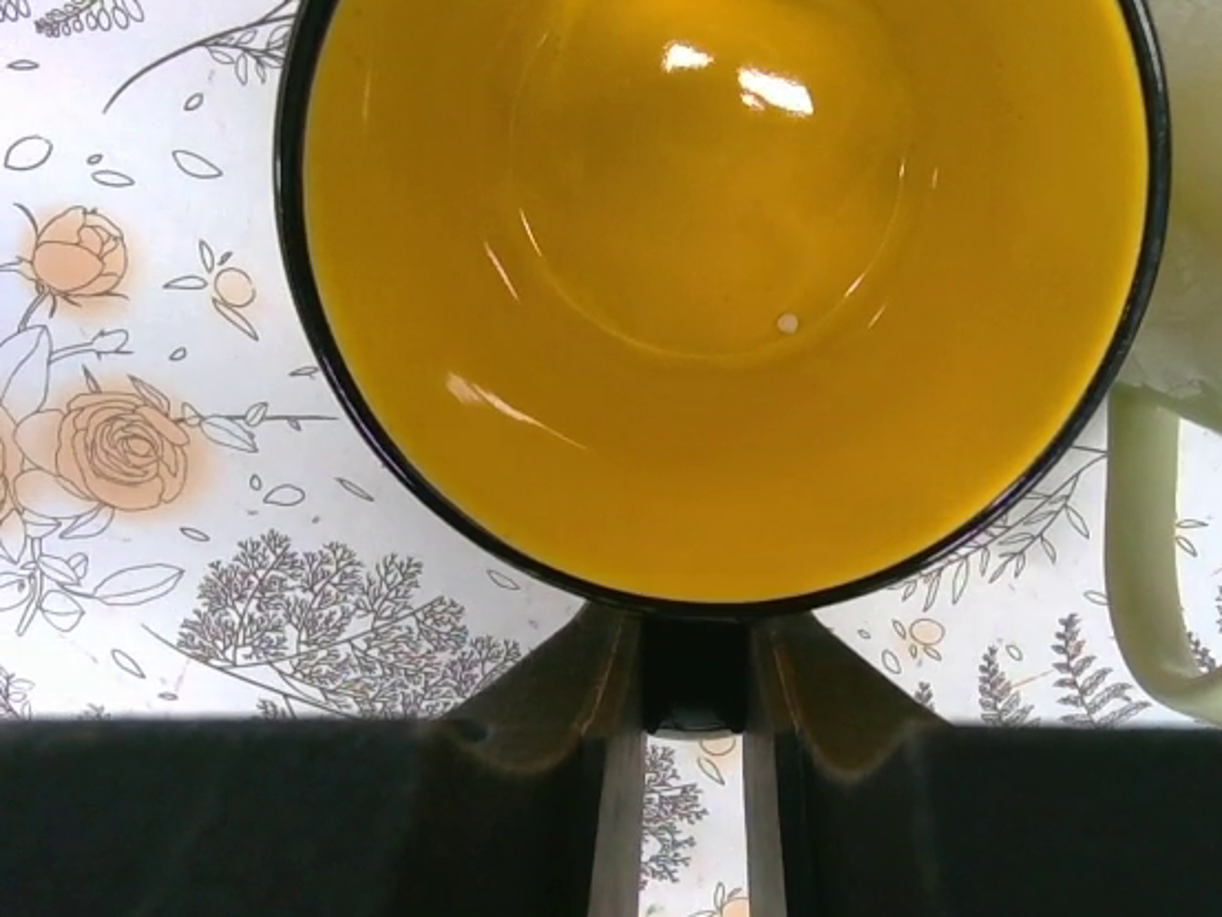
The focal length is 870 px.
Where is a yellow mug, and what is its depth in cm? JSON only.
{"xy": [723, 246], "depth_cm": 15.4}
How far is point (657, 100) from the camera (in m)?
0.15
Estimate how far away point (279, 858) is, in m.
0.03
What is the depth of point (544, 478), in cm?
10.7
